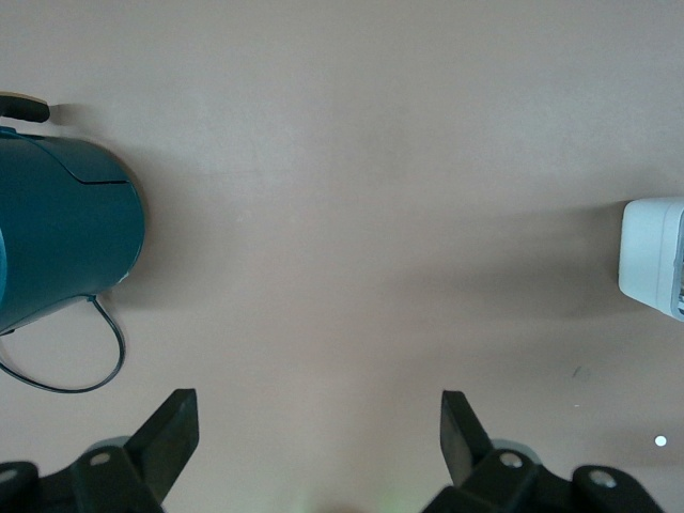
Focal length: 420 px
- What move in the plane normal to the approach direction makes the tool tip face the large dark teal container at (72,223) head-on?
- Left: 29.7 cm, then up: 7.8 cm
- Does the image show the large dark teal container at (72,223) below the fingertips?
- No
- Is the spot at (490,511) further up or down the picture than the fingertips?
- Down
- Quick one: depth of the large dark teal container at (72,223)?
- Roughly 46.2 cm
